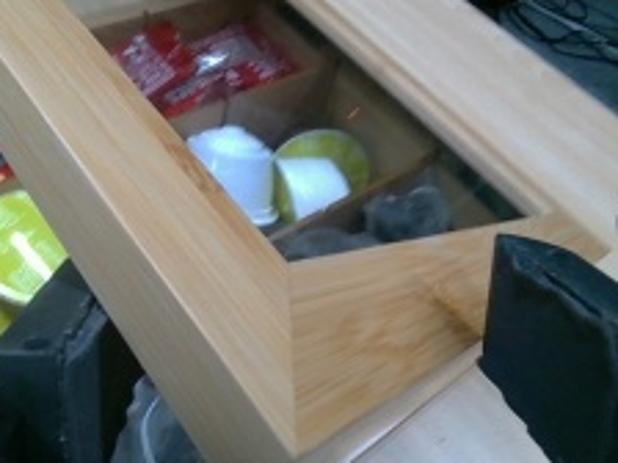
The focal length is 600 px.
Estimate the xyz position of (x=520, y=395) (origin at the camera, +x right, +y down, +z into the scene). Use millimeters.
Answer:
(31, 24, 91)

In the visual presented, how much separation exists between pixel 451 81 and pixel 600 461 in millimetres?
398

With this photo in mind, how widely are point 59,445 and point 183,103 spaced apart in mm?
217

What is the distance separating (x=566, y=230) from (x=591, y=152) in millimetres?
208

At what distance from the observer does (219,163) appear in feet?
0.80

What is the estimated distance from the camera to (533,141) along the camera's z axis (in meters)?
0.42

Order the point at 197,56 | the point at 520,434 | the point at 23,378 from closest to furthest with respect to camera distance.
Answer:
the point at 23,378 < the point at 520,434 < the point at 197,56

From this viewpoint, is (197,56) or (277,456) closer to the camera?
(277,456)

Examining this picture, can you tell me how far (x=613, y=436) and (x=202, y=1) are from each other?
286 mm

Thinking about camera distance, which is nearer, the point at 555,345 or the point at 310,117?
the point at 555,345

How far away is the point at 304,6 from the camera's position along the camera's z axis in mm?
317

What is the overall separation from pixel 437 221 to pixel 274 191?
2.74 inches

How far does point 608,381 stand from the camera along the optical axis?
7.2 centimetres

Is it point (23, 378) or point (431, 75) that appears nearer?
point (23, 378)

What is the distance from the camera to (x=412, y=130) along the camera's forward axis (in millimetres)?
282

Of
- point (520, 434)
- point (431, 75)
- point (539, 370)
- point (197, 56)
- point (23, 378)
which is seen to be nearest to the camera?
point (23, 378)

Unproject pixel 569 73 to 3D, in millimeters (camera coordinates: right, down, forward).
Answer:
(722, -442, 1732)

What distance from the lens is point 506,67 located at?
47.0cm

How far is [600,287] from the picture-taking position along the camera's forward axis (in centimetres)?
8.3

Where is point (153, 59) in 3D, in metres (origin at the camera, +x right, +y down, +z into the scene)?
(-0.072, -0.079, 0.271)

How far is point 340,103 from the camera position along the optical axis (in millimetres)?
306

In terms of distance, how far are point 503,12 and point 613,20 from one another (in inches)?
15.90

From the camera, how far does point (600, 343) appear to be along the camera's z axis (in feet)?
0.24
